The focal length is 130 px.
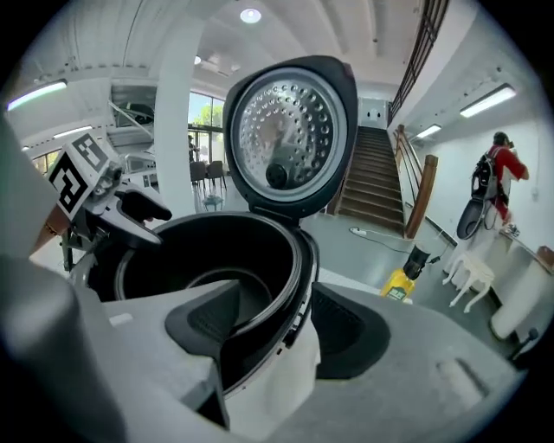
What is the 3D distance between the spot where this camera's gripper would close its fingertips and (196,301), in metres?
0.062

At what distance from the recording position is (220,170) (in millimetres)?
2932

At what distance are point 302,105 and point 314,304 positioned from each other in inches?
9.56

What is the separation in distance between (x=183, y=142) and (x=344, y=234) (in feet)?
6.636

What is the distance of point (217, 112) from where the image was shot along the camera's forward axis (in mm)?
4799

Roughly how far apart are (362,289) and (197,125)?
6.804 m

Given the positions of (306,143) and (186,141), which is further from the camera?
(186,141)

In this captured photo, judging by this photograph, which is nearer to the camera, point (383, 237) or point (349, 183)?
point (383, 237)

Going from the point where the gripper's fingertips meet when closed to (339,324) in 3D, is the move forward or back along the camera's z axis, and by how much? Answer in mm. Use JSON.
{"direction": "back", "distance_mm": 50}

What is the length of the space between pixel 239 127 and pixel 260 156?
0.084 metres

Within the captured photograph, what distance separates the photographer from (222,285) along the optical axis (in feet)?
0.254

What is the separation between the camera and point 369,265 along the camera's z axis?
43.33 inches

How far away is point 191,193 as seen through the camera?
1.064 meters

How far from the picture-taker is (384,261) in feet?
3.663

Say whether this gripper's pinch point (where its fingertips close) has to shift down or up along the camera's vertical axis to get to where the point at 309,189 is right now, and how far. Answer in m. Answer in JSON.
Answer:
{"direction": "up", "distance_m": 0.099}

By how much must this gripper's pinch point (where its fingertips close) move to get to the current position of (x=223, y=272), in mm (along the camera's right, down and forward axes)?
(-81, 42, 106)

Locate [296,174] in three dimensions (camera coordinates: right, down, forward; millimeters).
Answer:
(39, -75, 215)

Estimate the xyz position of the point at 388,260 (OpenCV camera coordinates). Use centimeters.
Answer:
(125.0, 46.7, 112.3)

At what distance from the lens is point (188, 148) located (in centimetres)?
91.3

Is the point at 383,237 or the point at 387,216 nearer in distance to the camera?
the point at 383,237

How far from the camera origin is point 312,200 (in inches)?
7.92

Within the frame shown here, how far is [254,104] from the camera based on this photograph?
197 mm

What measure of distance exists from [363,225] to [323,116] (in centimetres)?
214.4

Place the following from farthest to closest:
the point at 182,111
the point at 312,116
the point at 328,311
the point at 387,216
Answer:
the point at 387,216 > the point at 182,111 > the point at 312,116 > the point at 328,311

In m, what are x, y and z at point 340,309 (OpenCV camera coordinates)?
(0.036, 0.049, 0.057)

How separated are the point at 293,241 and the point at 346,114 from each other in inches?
6.83

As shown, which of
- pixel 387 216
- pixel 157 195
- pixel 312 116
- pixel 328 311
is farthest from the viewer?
pixel 387 216
